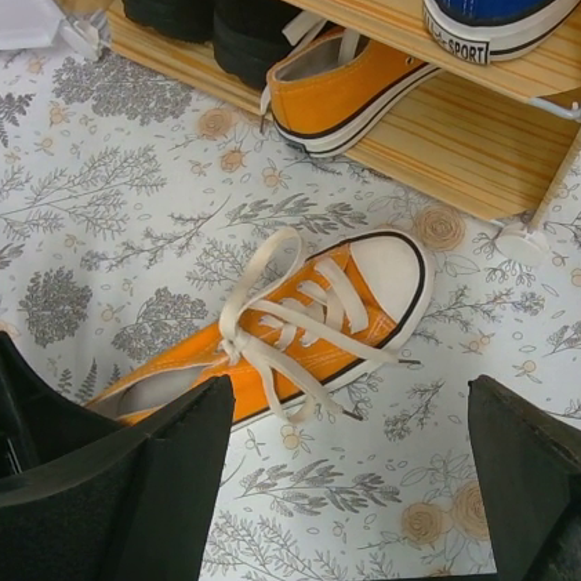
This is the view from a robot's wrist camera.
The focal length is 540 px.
If a function returns true when its first argument is nearer the camera, does `check(the blue shoe seen at (482, 22), the black shoe seen at (178, 11))` return true?
=> yes
If the blue shoe seen at (482, 22) and the orange shoe seen at (333, 322) were packed in a box in reverse order from how the photo shows them, which side would the orange shoe seen at (333, 322) be on, right or left?
=> right
Counting pixel columns from the left edge, does the blue shoe seen at (482, 22) sit in a lower-numbered column than the orange shoe seen at (333, 322)?
=> no
